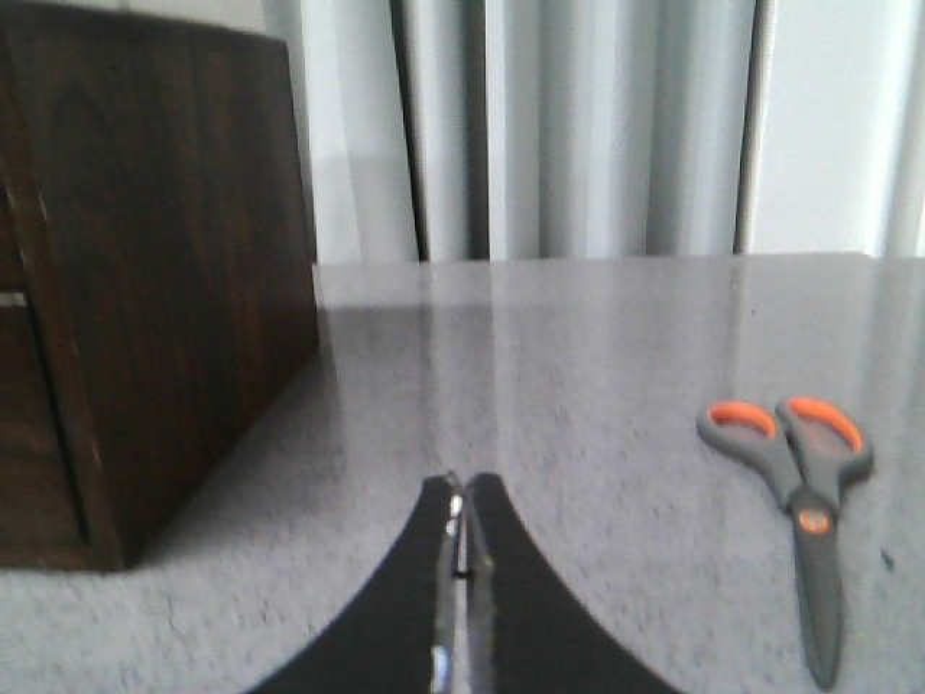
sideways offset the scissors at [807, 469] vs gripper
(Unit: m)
right: 0.151
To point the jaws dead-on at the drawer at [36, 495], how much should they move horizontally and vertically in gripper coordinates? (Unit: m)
left: 0.162 and down: 0.082
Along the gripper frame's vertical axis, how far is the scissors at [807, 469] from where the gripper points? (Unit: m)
down: 0.096
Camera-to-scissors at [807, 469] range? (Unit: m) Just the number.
0.314
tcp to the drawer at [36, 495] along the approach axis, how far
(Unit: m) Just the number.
0.135
